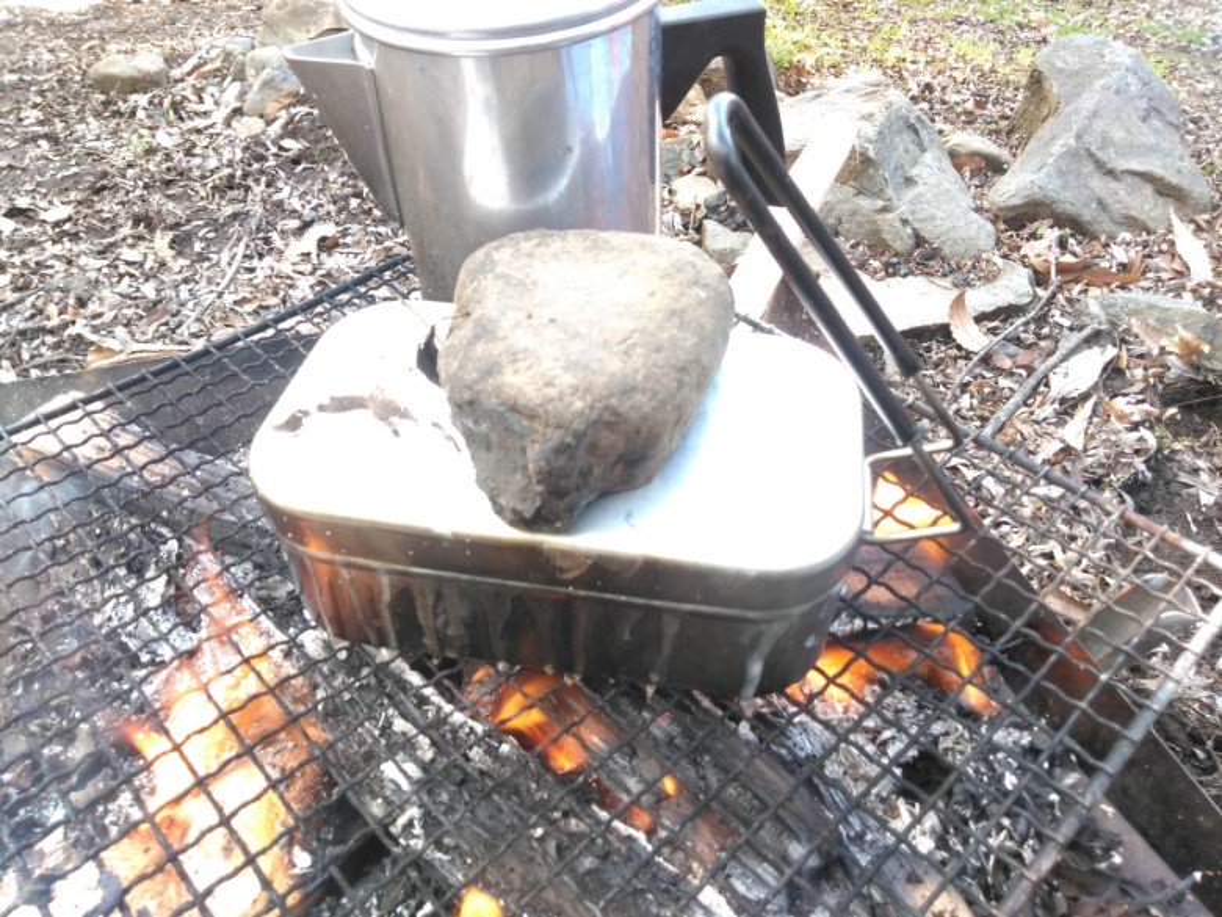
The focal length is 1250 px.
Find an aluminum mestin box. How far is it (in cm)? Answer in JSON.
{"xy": [622, 557], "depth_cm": 31.4}
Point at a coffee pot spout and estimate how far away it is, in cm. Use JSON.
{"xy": [348, 107], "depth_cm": 39.5}
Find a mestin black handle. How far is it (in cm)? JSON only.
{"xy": [802, 278], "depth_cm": 30.7}
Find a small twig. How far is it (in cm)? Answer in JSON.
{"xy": [1039, 378], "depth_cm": 65.0}
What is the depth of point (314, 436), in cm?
34.1
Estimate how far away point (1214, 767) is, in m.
0.463
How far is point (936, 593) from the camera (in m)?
0.424
